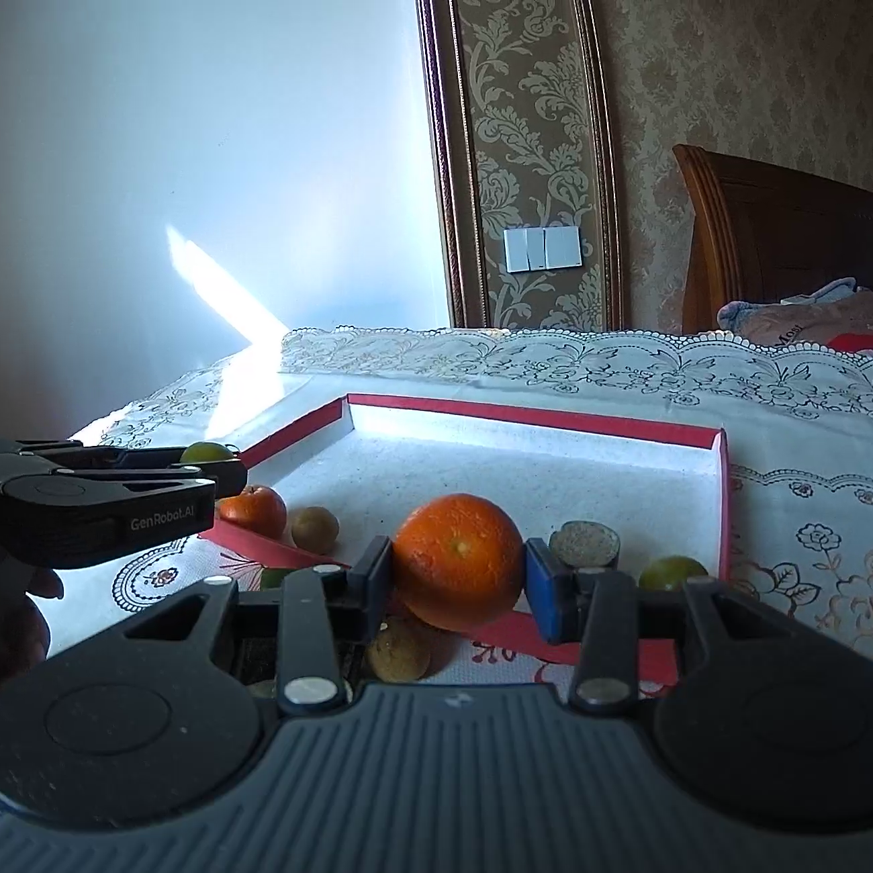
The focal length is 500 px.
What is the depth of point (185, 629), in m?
0.07
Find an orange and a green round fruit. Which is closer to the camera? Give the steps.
Orange: pixel (458, 550), depth ≈ 13.0 cm
Green round fruit: pixel (212, 450), depth ≈ 24.2 cm
Depths: 13.0 < 24.2
Closer: orange
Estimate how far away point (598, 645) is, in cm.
6.7
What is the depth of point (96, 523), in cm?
12.0
